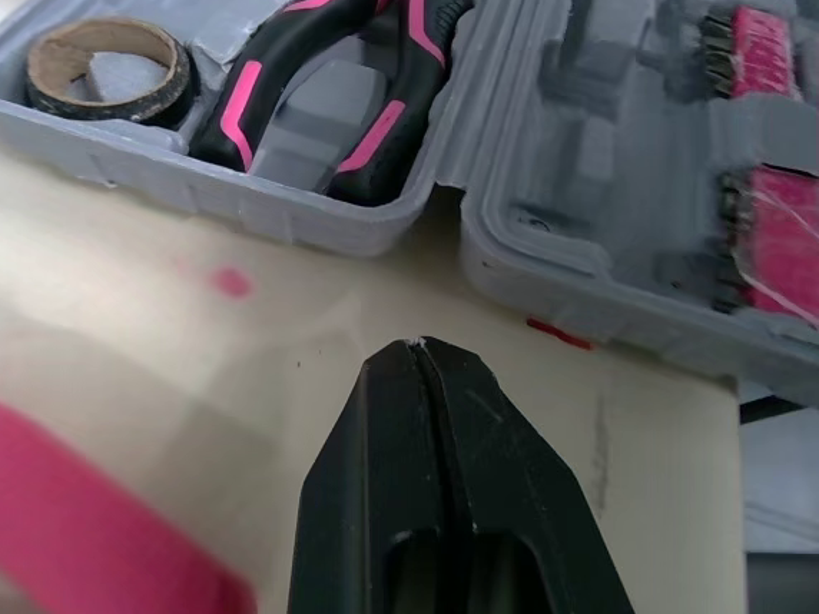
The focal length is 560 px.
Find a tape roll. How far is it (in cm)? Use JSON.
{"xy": [60, 57], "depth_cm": 14.8}
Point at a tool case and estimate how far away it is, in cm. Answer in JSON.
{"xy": [582, 133], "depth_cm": 15.3}
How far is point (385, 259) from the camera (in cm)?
13.6
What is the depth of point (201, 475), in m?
0.11
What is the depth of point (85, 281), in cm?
12.6
